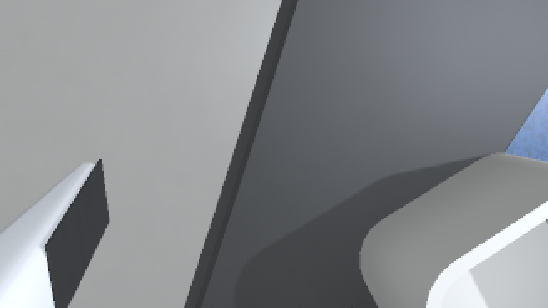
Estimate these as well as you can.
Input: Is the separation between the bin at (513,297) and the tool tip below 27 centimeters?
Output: Yep.
